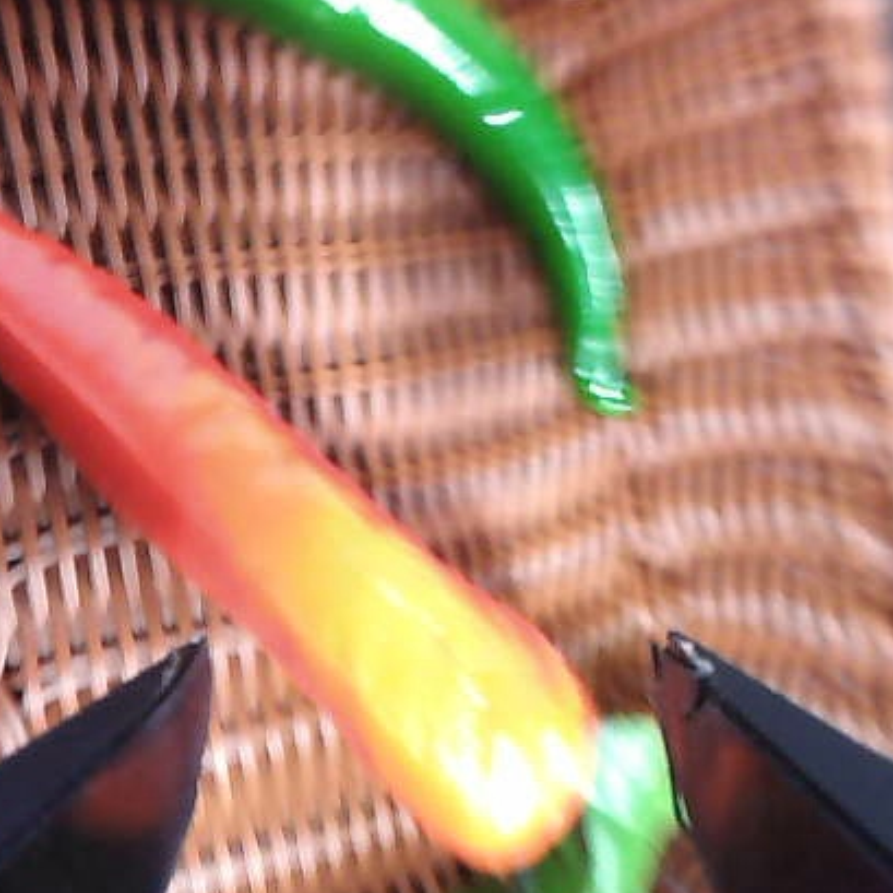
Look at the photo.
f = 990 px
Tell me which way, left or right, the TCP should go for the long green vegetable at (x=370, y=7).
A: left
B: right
A
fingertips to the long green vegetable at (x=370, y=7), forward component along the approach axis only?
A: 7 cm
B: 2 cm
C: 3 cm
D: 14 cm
A
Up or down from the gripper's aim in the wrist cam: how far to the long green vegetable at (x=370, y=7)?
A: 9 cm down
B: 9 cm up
B
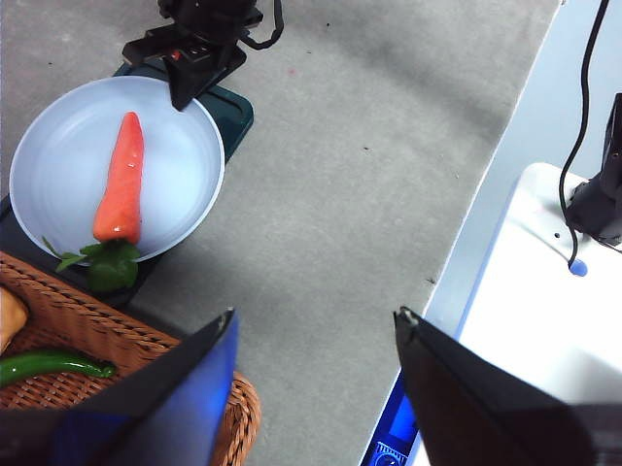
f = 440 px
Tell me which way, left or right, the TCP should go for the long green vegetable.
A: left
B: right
A
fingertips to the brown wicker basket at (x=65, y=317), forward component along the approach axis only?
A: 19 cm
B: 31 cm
A
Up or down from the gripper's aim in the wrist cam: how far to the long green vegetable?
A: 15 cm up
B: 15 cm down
B
